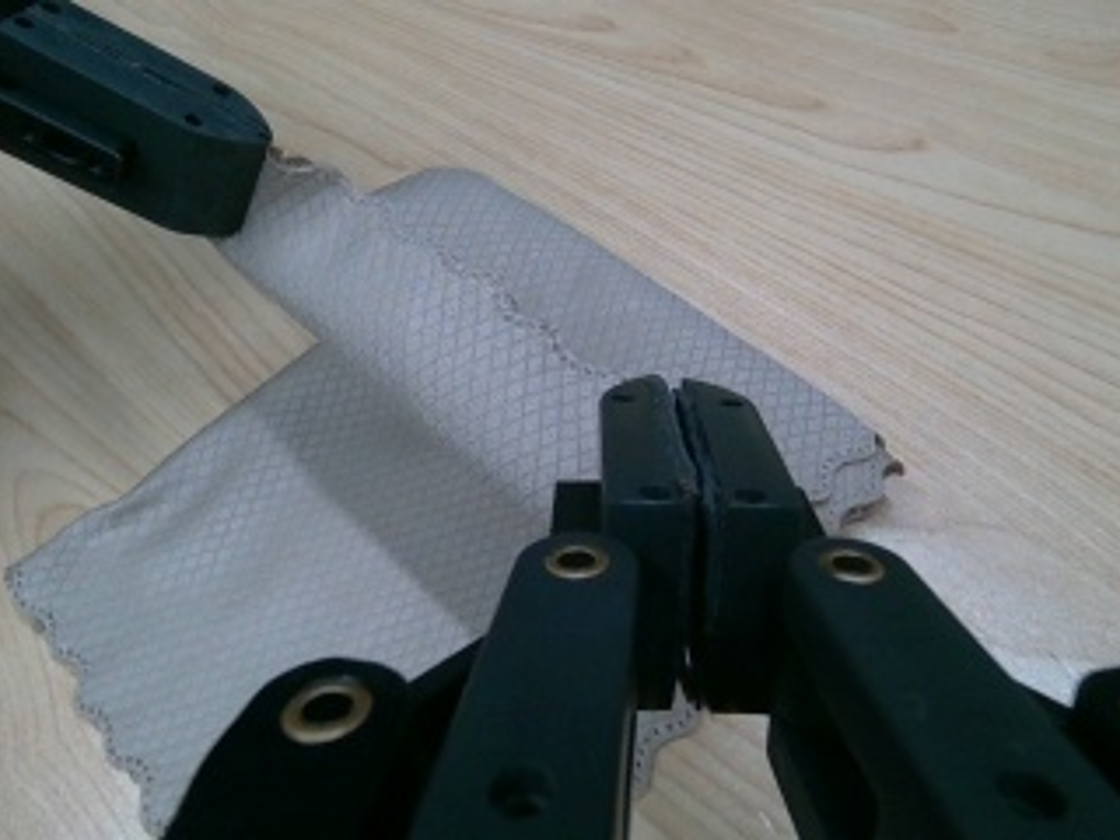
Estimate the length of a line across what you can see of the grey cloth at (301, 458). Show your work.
True size ≈ 15.5 cm
Opposite edges: (12, 590), (665, 294)
Size in pixels = √((665 − 12)² + (590 − 294)²) = 717 px
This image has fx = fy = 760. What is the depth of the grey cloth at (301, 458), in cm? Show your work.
Distance from the camera = focal length × true size ÷ size in pixels = 760 × 15.5 ÷ 717 = 16.4 cm
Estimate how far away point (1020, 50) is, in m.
0.23
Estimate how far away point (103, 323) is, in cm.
20.8
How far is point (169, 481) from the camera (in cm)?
17.4
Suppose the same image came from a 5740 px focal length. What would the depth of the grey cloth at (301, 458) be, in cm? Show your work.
Distance from the camera = focal length × true size ÷ size in pixels = 5740 × 15.5 ÷ 717 = 124.1 cm
